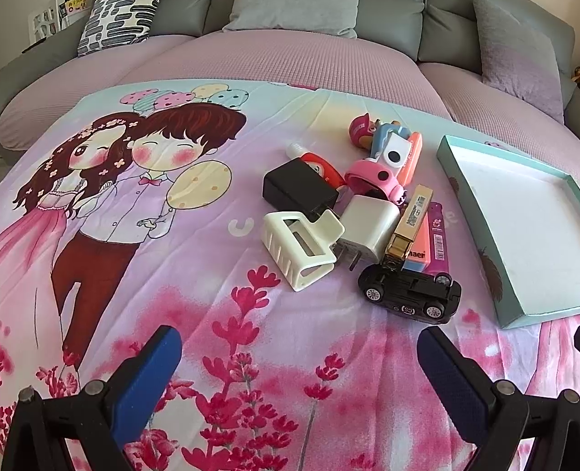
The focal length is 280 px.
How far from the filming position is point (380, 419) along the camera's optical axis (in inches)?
5.37

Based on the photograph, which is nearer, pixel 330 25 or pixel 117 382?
pixel 117 382

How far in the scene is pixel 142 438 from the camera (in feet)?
0.39

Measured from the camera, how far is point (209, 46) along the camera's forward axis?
565 mm

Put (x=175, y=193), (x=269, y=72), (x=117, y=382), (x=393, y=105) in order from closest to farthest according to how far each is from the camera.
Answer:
(x=117, y=382)
(x=175, y=193)
(x=393, y=105)
(x=269, y=72)

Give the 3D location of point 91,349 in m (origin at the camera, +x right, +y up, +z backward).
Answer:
(-0.144, -0.079, -0.151)

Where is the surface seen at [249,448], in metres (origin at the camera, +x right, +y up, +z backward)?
(-0.024, -0.120, -0.123)

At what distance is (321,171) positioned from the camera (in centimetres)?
24.6

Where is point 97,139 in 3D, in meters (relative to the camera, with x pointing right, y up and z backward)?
(-0.255, 0.130, -0.292)

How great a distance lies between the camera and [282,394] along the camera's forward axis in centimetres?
14.7

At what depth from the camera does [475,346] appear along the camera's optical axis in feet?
0.54

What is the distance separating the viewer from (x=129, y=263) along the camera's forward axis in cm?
19.7

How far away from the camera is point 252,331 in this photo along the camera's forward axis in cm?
17.4

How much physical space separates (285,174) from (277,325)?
12.1 centimetres

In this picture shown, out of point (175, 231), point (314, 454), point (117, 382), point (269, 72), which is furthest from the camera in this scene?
point (269, 72)

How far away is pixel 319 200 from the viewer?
0.719 ft

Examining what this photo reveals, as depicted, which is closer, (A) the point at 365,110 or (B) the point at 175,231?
(B) the point at 175,231

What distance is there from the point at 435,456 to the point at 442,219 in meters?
0.20

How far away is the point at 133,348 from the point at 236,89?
0.38 meters

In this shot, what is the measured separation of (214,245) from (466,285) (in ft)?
0.69

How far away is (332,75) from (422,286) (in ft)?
1.46

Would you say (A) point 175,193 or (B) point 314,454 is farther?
(A) point 175,193

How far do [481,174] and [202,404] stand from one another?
379mm
